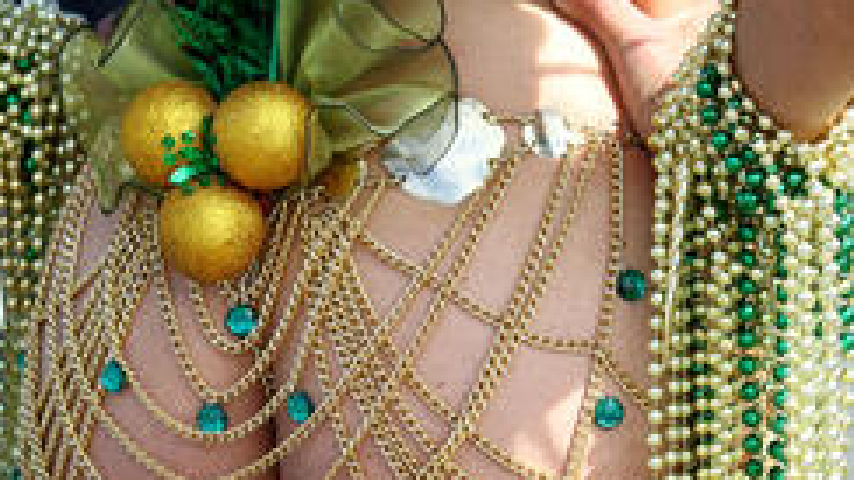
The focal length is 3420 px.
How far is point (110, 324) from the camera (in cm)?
160.2
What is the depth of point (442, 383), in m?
1.52
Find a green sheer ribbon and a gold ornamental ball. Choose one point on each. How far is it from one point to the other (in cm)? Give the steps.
Green sheer ribbon: pixel (320, 54), depth ~ 153.3 cm
Gold ornamental ball: pixel (264, 134), depth ~ 152.0 cm
Offset across the image ~ 4.5 cm
Depth offset = 153.3 - 152.0 = 1.3 cm
Straight-line distance = sqrt(offset across the image**2 + depth offset**2) = sqrt(4.5**2 + 1.3**2) = 4.7 cm
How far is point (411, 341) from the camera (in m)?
1.52
